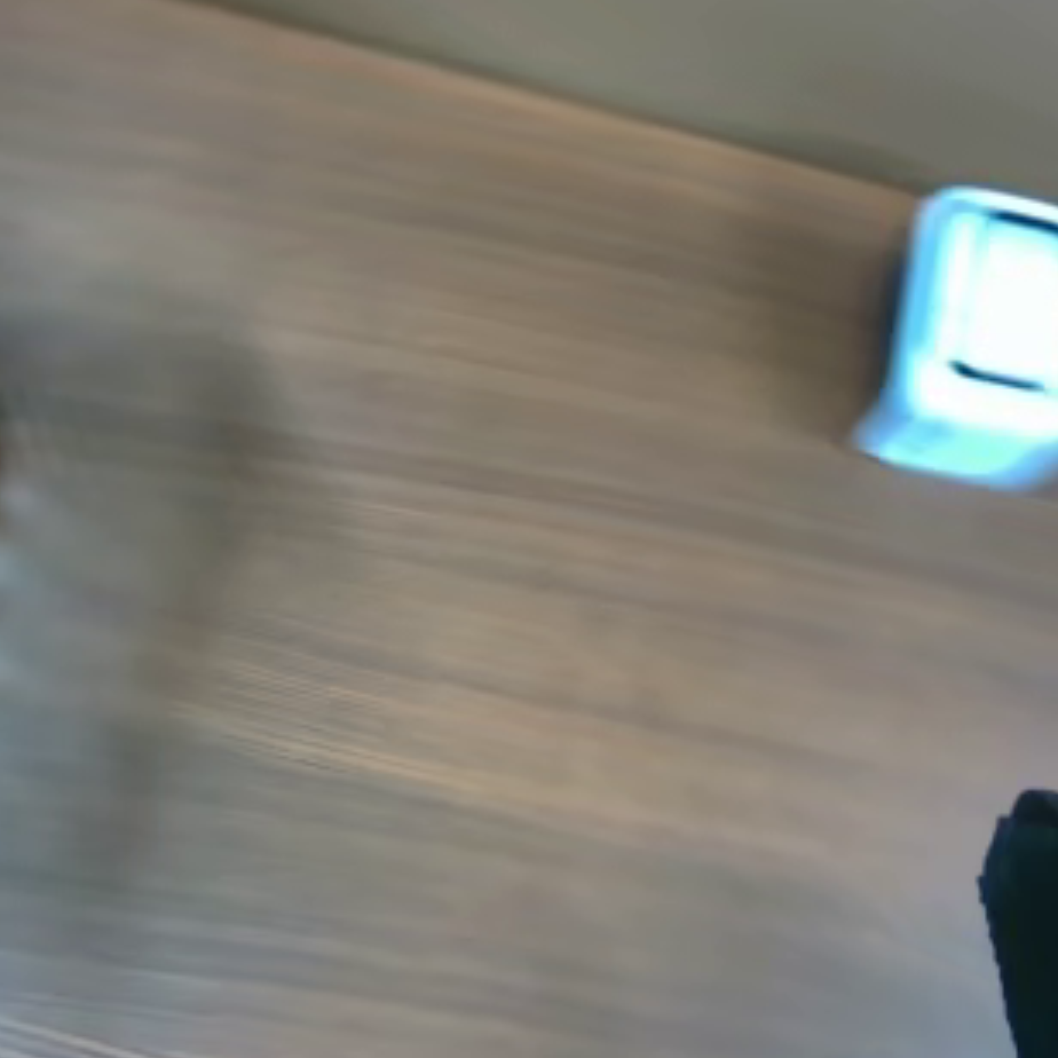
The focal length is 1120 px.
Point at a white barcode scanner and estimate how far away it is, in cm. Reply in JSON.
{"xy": [984, 417], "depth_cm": 52.8}
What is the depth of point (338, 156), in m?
0.60
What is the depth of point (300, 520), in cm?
52.5
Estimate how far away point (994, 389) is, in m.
0.53
